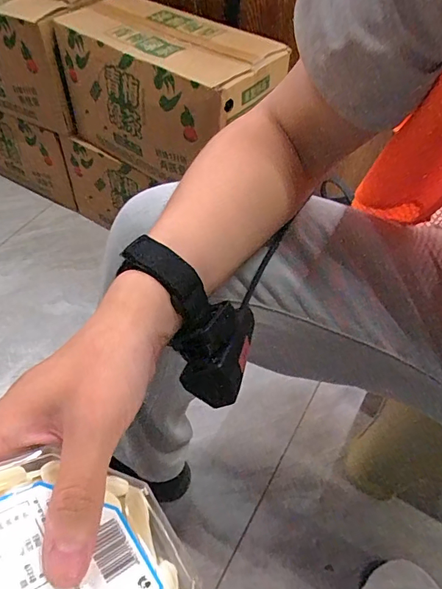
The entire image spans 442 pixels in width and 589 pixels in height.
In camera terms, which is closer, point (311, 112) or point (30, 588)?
point (30, 588)

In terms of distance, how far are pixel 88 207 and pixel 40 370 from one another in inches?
34.92

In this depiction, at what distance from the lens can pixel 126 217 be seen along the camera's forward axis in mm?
390

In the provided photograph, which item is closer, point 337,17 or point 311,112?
point 337,17

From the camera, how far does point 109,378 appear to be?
196 millimetres

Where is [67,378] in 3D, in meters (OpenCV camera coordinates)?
(-0.072, 0.039, 0.198)

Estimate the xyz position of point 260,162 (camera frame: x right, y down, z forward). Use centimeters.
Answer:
(2.8, -9.8, 32.7)

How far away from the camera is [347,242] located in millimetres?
408

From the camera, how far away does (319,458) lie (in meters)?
0.72

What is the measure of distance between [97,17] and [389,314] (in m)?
0.70

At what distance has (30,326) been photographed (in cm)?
87.8

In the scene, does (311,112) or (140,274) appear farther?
(311,112)

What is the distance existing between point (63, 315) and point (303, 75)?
717 mm

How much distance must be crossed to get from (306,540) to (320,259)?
1.562 feet

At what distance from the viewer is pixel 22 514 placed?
172mm

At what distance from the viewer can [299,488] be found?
2.278 feet

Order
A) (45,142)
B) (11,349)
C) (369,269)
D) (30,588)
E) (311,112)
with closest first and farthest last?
(30,588), (311,112), (369,269), (11,349), (45,142)

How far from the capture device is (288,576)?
0.62 metres

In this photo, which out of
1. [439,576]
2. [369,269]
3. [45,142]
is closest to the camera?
[369,269]

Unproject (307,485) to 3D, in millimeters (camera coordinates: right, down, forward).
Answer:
(136, 304, 697)

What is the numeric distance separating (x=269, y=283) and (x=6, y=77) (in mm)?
812

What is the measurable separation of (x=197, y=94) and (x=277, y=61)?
0.463 feet

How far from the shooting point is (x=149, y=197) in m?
0.40
